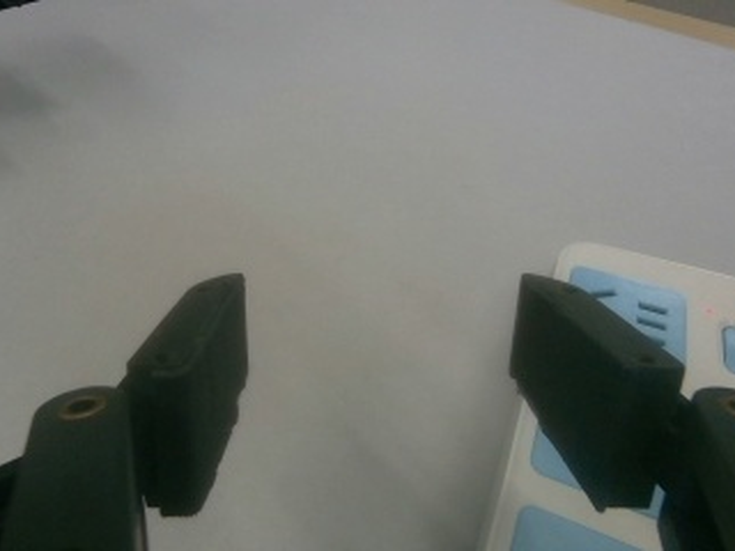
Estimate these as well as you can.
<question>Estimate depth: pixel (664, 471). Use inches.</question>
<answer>2.7 inches</answer>
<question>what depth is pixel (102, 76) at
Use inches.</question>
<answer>12.7 inches</answer>
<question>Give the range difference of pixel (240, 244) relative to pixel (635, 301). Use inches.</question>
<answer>2.2 inches</answer>
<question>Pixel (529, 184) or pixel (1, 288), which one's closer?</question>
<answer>Pixel (1, 288)</answer>
